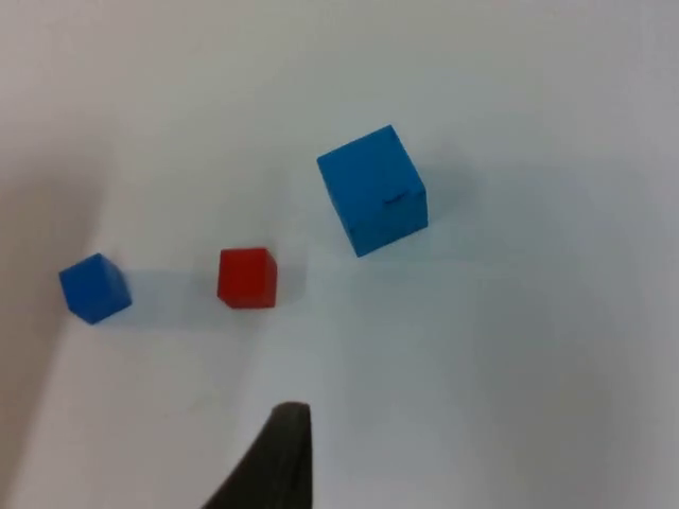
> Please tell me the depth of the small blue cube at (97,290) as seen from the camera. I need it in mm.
around 398 millimeters
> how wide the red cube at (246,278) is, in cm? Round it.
around 4 centimeters
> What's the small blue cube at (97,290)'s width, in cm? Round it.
around 4 centimeters
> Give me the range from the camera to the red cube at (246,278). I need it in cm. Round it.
around 39 centimeters
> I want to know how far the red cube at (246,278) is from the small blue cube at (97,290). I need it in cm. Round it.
around 9 centimeters
